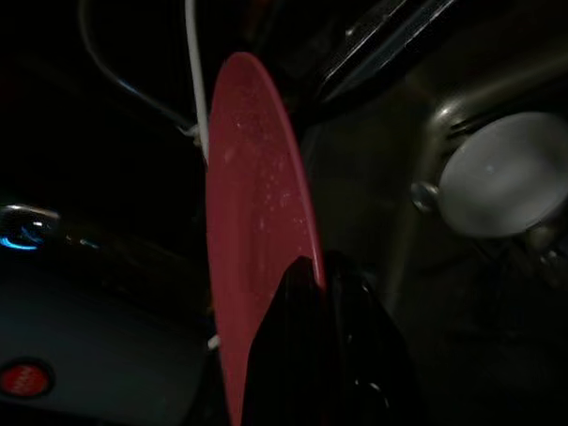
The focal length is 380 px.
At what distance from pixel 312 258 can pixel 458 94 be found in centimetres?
55.7

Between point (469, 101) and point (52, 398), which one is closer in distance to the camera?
point (52, 398)

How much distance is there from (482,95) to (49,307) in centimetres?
58.8

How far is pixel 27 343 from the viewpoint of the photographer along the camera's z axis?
327mm

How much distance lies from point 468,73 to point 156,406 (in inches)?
22.41

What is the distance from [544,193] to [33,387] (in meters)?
0.508

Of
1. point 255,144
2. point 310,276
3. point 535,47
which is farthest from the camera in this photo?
point 535,47

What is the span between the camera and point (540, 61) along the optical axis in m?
0.470

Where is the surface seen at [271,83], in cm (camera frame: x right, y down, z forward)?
(-0.4, -4.1, 12.2)

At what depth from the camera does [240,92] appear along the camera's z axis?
0.171 metres

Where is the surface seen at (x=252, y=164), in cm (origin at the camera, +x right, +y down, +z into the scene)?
(-1.6, -2.4, 18.8)

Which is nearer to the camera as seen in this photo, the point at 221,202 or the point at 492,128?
the point at 221,202

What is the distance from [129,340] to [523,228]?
16.45 inches

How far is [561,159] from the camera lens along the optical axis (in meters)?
0.370

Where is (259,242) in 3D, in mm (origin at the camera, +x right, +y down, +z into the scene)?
(-12, 15, 193)

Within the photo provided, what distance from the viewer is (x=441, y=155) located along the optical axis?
549 millimetres

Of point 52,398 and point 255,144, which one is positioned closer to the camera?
point 255,144

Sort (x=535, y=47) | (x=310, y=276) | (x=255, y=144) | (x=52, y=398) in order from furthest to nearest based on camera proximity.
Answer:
(x=535, y=47) > (x=52, y=398) > (x=255, y=144) > (x=310, y=276)

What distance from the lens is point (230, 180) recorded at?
22.0 centimetres

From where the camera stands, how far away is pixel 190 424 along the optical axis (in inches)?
15.61

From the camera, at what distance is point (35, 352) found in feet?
1.080

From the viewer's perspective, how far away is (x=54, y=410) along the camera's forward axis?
343 millimetres

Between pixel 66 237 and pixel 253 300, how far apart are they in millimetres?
293
